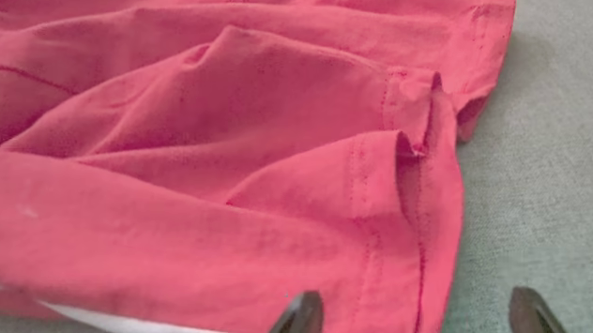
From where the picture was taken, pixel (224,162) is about eight inches away.
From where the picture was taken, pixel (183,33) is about ten inches away.
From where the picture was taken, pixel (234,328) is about five inches away.
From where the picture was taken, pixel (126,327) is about six inches away.
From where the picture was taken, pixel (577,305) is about five inches away.
